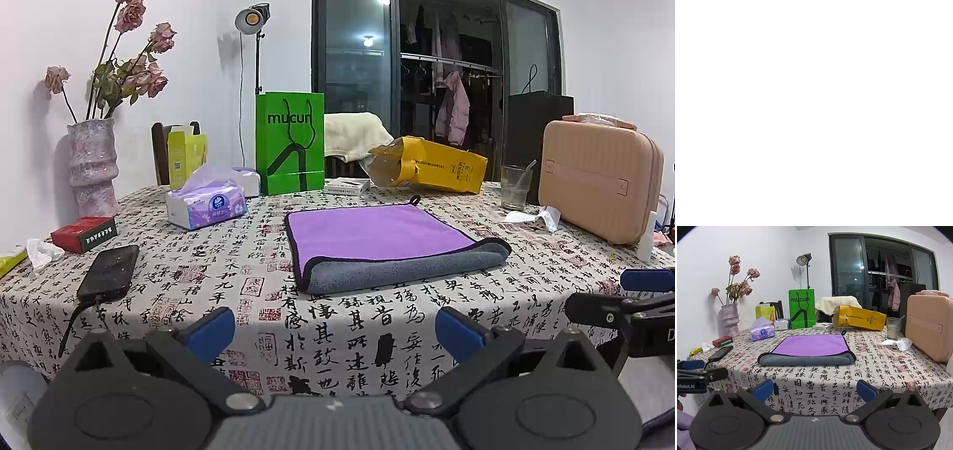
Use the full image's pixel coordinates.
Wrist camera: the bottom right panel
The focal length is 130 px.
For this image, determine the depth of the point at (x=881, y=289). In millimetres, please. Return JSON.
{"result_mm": 2895}
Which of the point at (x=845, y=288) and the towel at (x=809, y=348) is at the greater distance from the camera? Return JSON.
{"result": "point at (x=845, y=288)"}
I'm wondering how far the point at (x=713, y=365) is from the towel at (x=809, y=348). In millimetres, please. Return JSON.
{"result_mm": 401}
